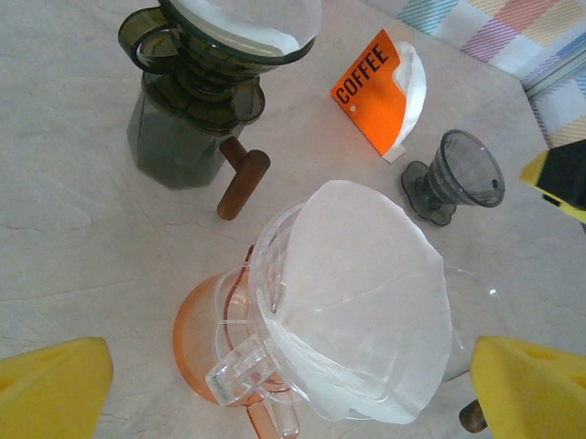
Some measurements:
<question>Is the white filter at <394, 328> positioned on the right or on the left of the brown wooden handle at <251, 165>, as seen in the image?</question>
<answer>right</answer>
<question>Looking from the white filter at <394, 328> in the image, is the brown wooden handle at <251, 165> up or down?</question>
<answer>up</answer>
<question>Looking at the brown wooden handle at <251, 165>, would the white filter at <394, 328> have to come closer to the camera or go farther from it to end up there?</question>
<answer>farther</answer>
